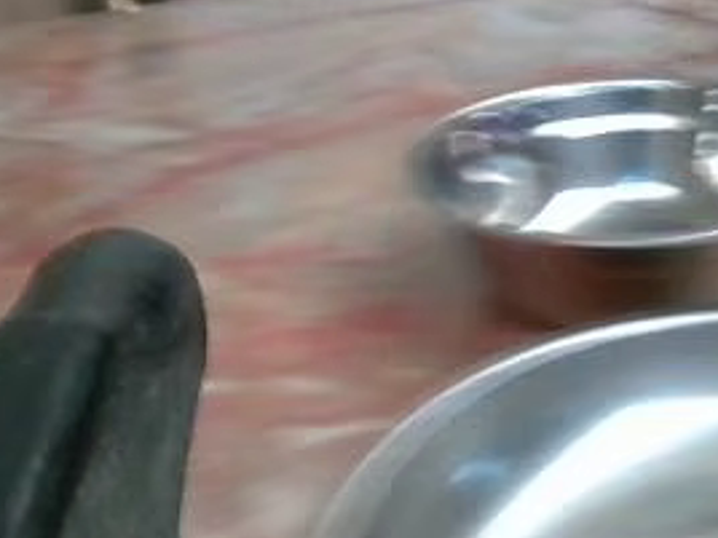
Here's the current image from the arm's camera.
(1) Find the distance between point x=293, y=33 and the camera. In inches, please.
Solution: 31 inches
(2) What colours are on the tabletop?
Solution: Reddish pink, beige and grey
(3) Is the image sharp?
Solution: No, the image is quite blurry.
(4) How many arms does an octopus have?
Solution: Eight
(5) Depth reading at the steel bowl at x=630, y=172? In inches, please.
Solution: 15 inches
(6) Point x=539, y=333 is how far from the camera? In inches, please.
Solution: 13 inches
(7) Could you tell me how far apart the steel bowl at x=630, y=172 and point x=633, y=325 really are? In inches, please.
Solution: 5 inches
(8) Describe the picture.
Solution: Two shiny metal dishes sit on a patterned surface, with a dark gripper finger visible at the lower left.
